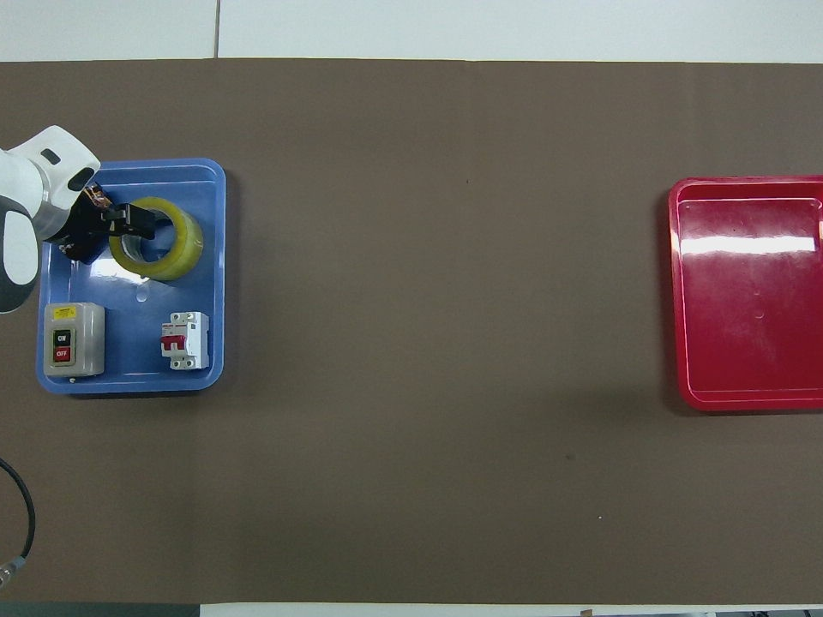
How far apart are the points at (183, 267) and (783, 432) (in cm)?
88.8
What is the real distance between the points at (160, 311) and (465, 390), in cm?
45.6
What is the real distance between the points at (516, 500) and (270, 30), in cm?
79.9
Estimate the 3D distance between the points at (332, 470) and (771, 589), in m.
0.634
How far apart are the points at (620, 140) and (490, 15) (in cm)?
28.2
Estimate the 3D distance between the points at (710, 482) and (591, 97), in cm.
58.9
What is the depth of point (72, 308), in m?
0.806
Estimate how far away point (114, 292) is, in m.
0.853
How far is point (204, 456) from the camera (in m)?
0.825
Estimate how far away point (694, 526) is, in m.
0.821
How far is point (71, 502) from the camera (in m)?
0.816
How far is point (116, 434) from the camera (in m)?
0.838
